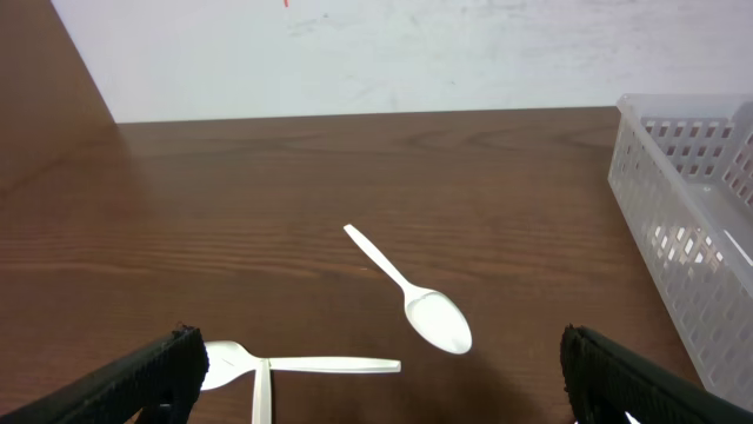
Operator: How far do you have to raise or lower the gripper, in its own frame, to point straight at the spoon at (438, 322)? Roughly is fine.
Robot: Go 5 in down.
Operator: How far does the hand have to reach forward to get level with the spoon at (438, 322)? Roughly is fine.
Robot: 6 in from the fingertips.
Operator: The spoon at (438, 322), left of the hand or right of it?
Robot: Right!
